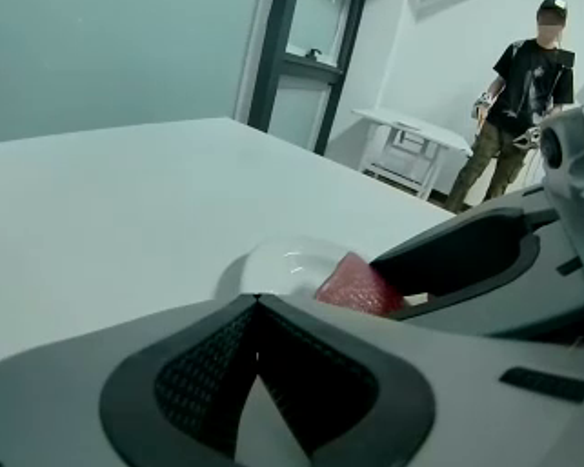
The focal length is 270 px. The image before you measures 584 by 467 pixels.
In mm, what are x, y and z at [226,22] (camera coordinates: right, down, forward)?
(-215, -724, 749)

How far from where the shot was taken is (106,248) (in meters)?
0.170

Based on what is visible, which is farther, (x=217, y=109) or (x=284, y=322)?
(x=217, y=109)

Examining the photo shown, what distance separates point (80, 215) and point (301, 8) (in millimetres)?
1363

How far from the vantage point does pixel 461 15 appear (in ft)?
5.841

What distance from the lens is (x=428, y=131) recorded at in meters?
1.255

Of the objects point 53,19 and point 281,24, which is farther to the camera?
point 281,24

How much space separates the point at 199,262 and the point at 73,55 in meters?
0.643

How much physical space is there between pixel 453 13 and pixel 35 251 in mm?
3024

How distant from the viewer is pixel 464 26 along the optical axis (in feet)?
5.946

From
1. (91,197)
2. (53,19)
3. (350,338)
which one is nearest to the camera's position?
(350,338)

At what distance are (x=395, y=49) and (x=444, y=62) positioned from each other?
0.988 metres

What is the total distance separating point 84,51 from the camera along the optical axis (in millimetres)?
440

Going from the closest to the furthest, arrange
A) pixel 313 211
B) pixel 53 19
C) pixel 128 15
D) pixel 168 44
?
pixel 313 211
pixel 53 19
pixel 128 15
pixel 168 44

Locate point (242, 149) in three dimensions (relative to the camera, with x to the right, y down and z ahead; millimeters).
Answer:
(-70, -119, 376)

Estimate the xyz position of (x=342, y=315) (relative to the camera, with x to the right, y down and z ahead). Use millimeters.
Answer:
(17, 28, 94)

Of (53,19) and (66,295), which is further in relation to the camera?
(53,19)

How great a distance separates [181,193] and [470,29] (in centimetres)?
286.3

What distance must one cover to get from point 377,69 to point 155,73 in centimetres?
143.9

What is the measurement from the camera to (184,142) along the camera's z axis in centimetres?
34.2

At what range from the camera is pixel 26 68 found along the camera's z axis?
351 millimetres

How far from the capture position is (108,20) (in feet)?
1.440

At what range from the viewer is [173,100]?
2.505 ft
